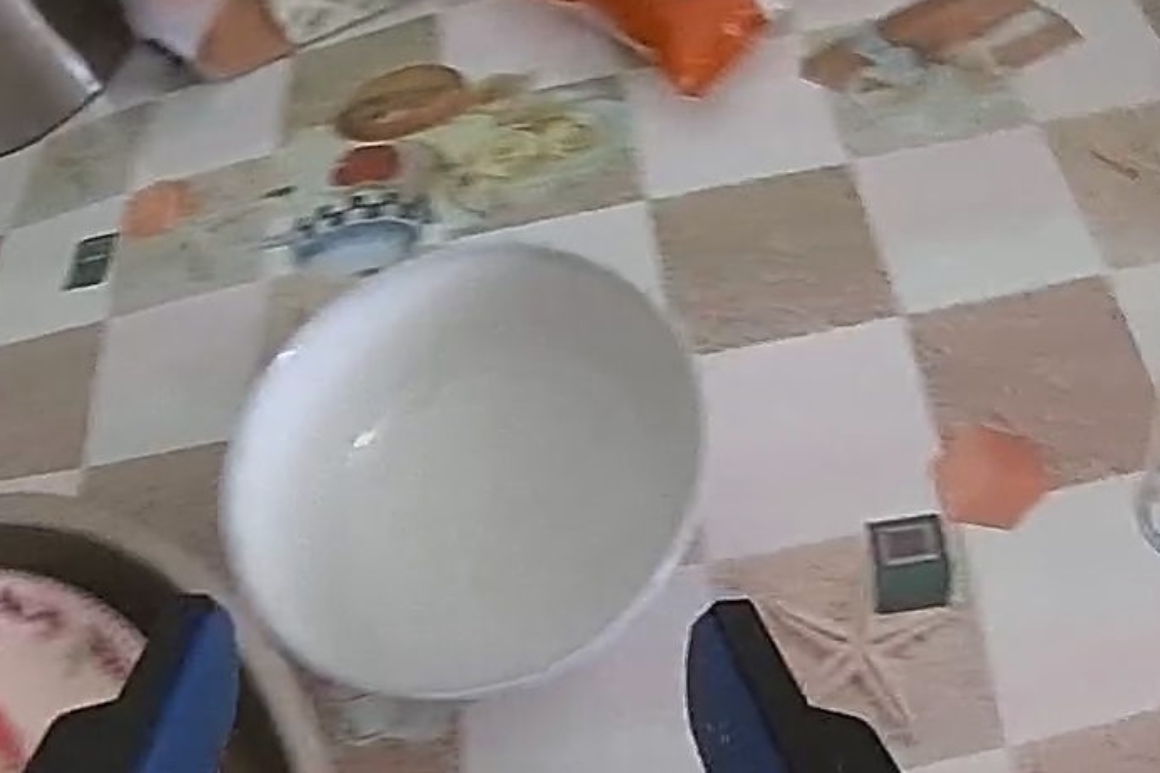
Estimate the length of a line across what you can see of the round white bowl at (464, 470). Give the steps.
Actual size ≈ 11.5 cm
Edges: (262, 615), (672, 328)
Apparent size = sqrt((672 - 262)^2 + (615 - 328)^2) = 500 px
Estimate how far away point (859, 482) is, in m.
0.252
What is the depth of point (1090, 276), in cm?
25.8
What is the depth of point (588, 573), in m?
0.236
